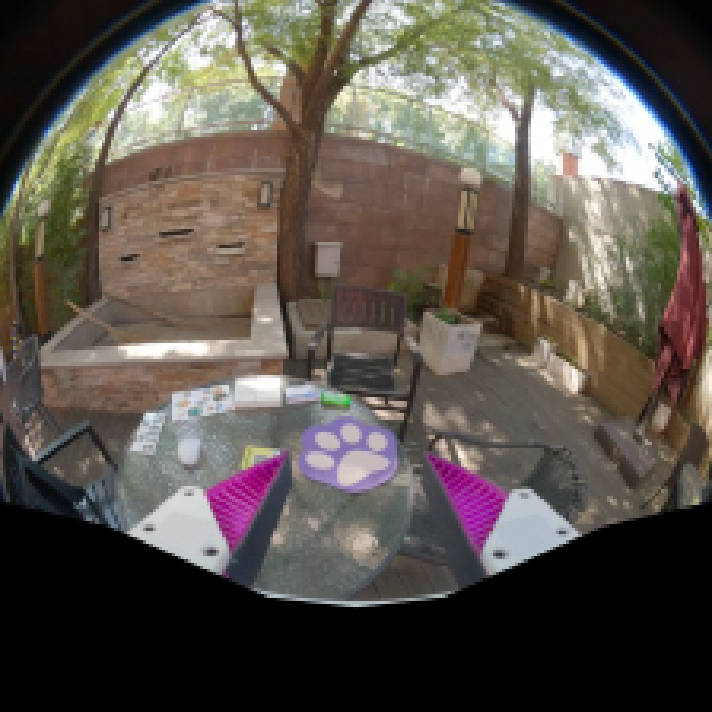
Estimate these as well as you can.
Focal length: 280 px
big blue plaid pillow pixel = Big blue plaid pillow not found.
the white planter box at (449, 338) z-depth (feet) = 8.0
